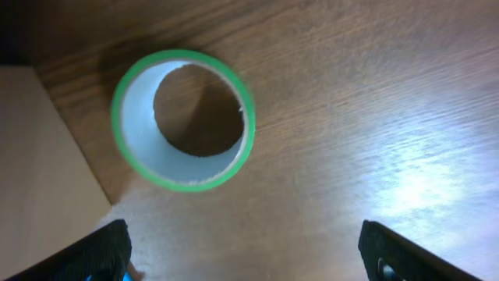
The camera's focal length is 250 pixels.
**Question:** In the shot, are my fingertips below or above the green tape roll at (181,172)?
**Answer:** below

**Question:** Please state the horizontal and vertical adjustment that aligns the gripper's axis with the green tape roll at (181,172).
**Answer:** left 4.8 cm; down 2.7 cm

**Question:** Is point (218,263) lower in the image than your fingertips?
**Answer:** yes

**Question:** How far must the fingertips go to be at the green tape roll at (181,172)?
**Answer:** ~10.2 cm

